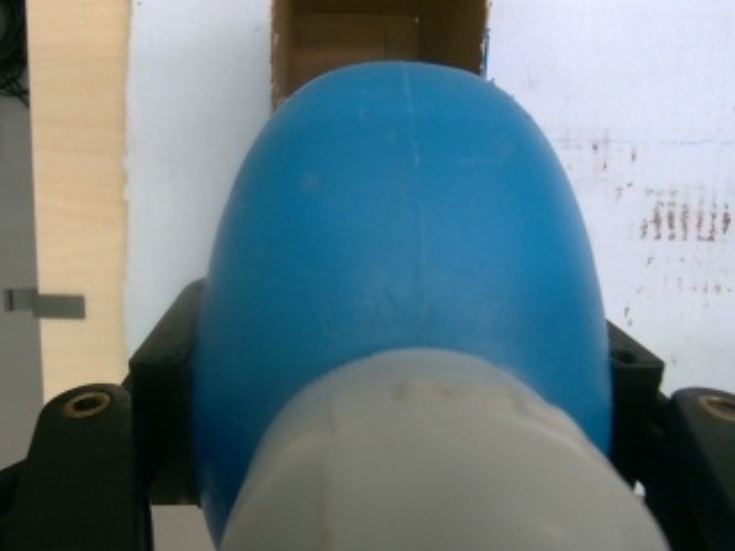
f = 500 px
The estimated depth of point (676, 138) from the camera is 421 mm.
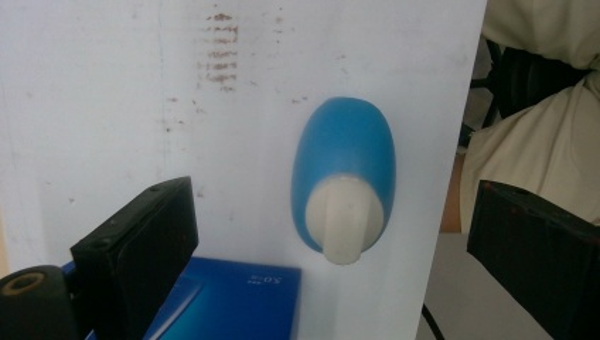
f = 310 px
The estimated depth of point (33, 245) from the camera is 360 mm.
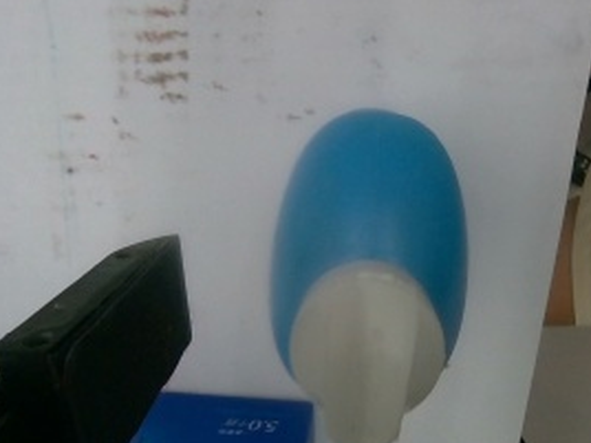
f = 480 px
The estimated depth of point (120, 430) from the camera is 76 mm.
